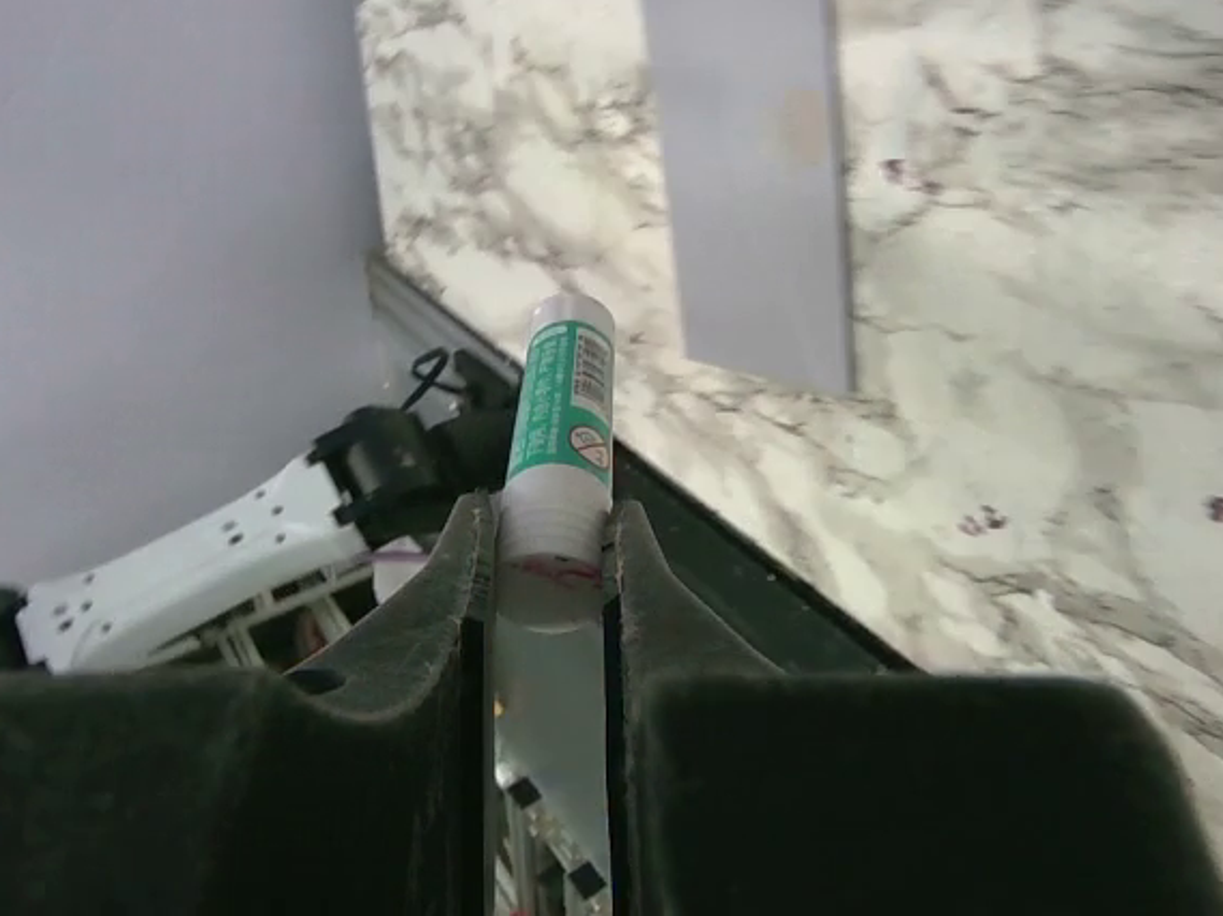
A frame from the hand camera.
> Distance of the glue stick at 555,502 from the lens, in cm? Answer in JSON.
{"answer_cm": 14.0}
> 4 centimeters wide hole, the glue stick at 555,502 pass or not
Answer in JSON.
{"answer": true}
